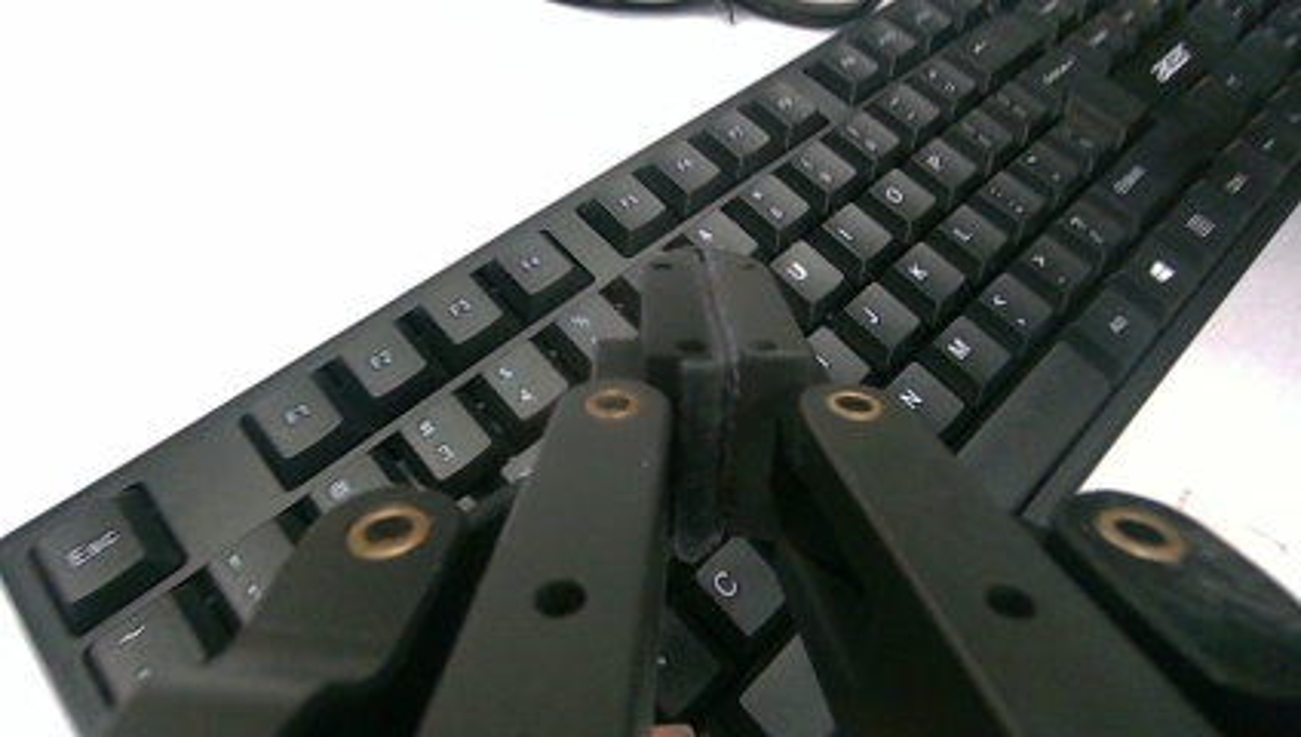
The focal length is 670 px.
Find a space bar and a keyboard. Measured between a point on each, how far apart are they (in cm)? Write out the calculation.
Space bar: pixel (1014, 449), depth: about 13.9 cm
Keyboard: pixel (1001, 179), depth: about 17.3 cm
Gap across the image: about 6.8 cm
Depth gap = 17.3 - 13.9 = 3.4 cm
Distance = sqrt(gap across the image^2 + depth gap^2) = sqrt(6.8^2 + 3.4^2) = 7.6 cm
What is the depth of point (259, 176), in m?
0.18
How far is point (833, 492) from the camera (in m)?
0.07
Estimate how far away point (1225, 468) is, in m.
0.16
